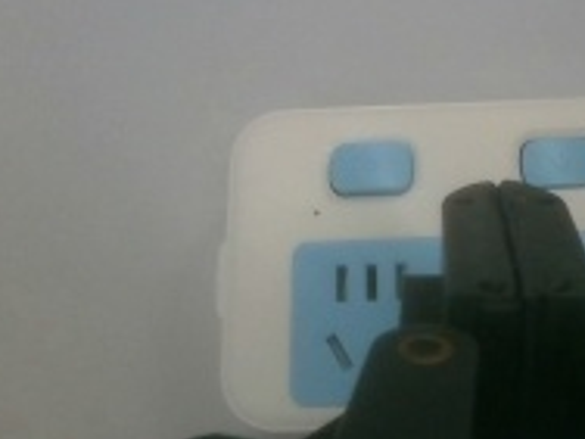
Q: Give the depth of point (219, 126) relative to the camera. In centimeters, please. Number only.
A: 19.3
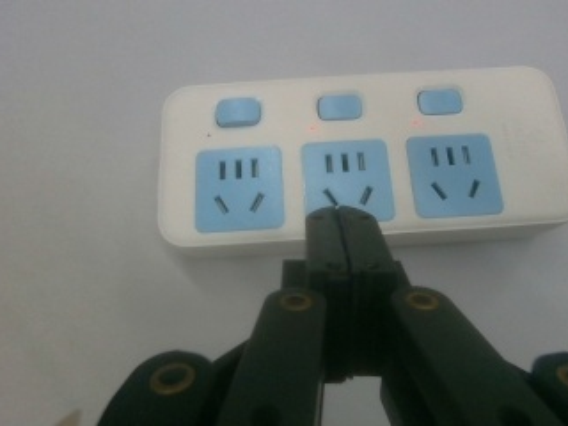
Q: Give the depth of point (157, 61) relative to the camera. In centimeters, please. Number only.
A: 20.5
